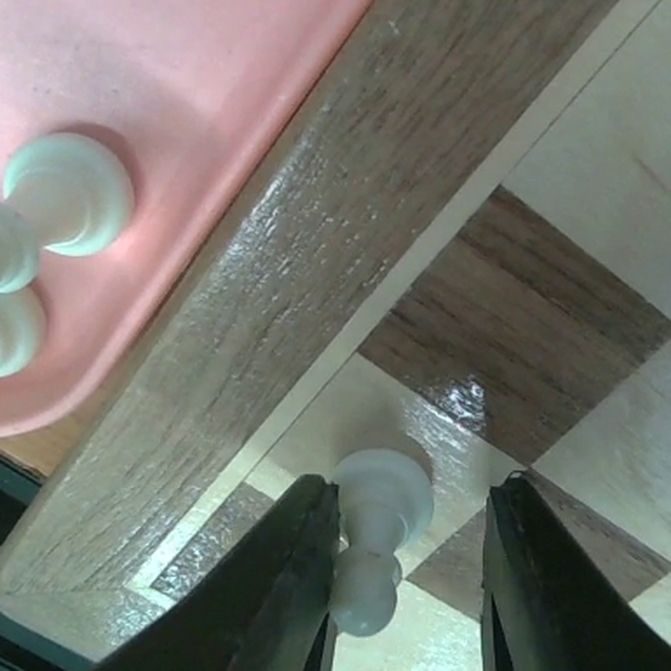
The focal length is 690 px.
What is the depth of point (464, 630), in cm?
11.4
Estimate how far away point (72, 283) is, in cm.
11.5
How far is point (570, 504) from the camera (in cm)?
10.1
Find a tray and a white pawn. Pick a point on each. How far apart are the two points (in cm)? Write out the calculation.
Tray: pixel (114, 14), depth: about 9.7 cm
White pawn: pixel (379, 520), depth: about 9.1 cm
Difference across the image: about 8.0 cm
Depth difference = 9.7 - 9.1 = 0.6 cm
Straight-line distance = sqrt(difference across the image^2 + depth difference^2) = sqrt(8.0^2 + 0.6^2) = 8.0 cm
